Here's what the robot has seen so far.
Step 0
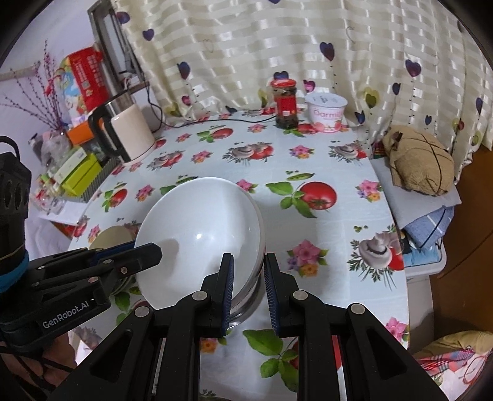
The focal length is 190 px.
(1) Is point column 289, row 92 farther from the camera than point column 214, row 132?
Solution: no
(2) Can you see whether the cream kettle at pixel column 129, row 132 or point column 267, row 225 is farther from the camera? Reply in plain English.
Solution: Looking at the cream kettle at pixel column 129, row 132 and point column 267, row 225, the one further back is the cream kettle at pixel column 129, row 132.
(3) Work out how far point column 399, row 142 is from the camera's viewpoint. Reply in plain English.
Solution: The camera's distance to point column 399, row 142 comes out to 42.0 centimetres.
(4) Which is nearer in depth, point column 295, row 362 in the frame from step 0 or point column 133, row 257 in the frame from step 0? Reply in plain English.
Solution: Between point column 295, row 362 in the frame from step 0 and point column 133, row 257 in the frame from step 0, the lens is nearest to point column 133, row 257 in the frame from step 0.
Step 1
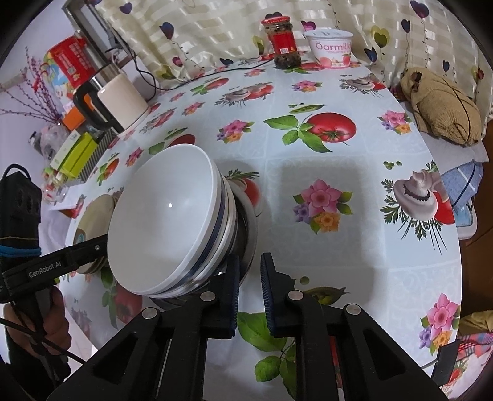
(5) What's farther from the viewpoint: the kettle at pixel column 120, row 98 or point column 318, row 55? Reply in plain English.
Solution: Of the kettle at pixel column 120, row 98 and point column 318, row 55, the more remote from the camera is the kettle at pixel column 120, row 98.
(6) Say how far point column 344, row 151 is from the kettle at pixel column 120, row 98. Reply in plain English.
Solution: The straight-line distance between point column 344, row 151 and the kettle at pixel column 120, row 98 is 57.5 centimetres.
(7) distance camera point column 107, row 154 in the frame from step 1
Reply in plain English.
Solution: Point column 107, row 154 in the frame from step 1 appears at a camera distance of 45.6 centimetres.
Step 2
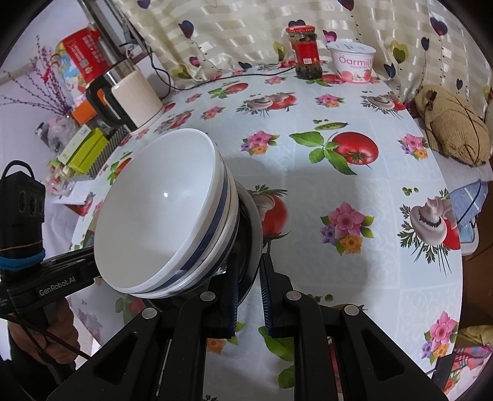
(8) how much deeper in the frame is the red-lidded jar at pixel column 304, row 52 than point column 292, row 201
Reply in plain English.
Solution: The front-to-back separation from point column 292, row 201 back to the red-lidded jar at pixel column 304, row 52 is 8.0 centimetres.
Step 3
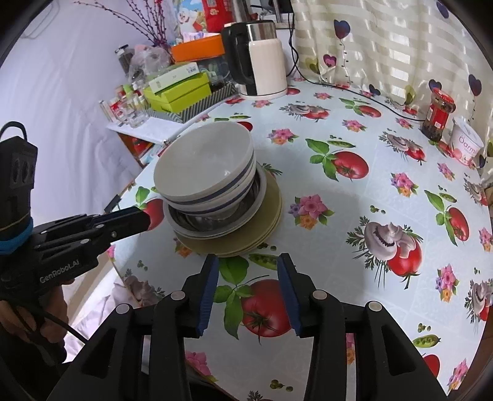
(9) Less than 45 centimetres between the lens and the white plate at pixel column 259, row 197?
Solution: yes
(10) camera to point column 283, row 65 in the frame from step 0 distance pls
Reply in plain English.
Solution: The camera sees point column 283, row 65 in the frame from step 0 at a depth of 42.5 centimetres.
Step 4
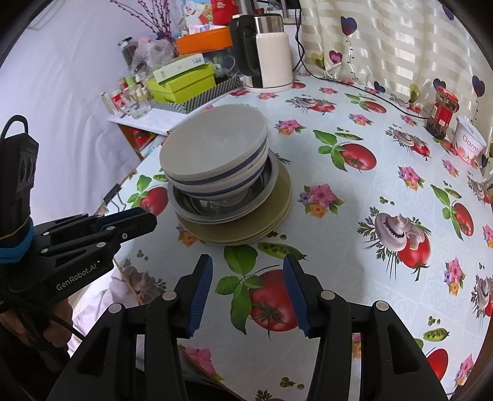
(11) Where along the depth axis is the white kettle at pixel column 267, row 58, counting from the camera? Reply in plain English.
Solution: The camera's distance to the white kettle at pixel column 267, row 58 comes out to 36.7 centimetres.
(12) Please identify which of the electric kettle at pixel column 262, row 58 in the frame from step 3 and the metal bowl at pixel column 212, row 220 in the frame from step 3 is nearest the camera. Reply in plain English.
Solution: Of the metal bowl at pixel column 212, row 220 in the frame from step 3 and the electric kettle at pixel column 262, row 58 in the frame from step 3, the one nearer the lens is the metal bowl.
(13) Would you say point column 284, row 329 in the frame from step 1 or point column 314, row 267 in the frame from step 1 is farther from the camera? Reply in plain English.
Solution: Between point column 284, row 329 in the frame from step 1 and point column 314, row 267 in the frame from step 1, the one lying at greater depth is point column 314, row 267 in the frame from step 1.
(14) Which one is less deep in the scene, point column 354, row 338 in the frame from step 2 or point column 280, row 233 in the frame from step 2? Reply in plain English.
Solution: Of point column 354, row 338 in the frame from step 2 and point column 280, row 233 in the frame from step 2, nearest the camera position is point column 354, row 338 in the frame from step 2.
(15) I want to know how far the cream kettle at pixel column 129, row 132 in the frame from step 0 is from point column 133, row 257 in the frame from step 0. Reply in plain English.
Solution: Measured in 3D, the distance from the cream kettle at pixel column 129, row 132 in the frame from step 0 to point column 133, row 257 in the frame from step 0 is 51.9 centimetres.
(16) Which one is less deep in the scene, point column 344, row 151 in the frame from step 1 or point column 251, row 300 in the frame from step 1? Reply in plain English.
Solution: Of the two, point column 344, row 151 in the frame from step 1 and point column 251, row 300 in the frame from step 1, the one nearest the camera is point column 251, row 300 in the frame from step 1.
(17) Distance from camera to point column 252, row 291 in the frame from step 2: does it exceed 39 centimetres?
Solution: no
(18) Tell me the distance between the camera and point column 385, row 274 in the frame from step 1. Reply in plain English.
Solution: From the look of it, point column 385, row 274 in the frame from step 1 is 12.0 centimetres from the camera.
